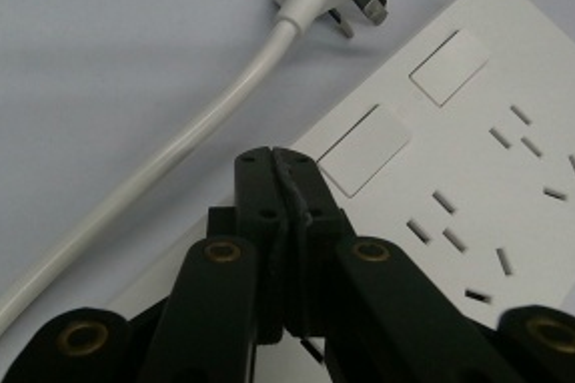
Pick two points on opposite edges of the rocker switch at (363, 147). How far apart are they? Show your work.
Real span ≈ 1.3 cm
Endpoints: (349, 132), (381, 165)
Span in the image = sqrt((381 - 349)^2 + (165 - 132)^2) = 46 px
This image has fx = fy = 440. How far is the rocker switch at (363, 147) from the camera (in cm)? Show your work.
Depth = focal length * real span / span in the image = 440 * 1.3 / 46 = 12.4 cm
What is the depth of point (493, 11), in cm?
14.9
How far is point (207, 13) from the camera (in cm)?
16.0
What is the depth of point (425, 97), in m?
0.134
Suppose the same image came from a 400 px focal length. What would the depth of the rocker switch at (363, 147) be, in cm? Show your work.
Depth = focal length * real span / span in the image = 400 * 1.3 / 46 = 11.3 cm
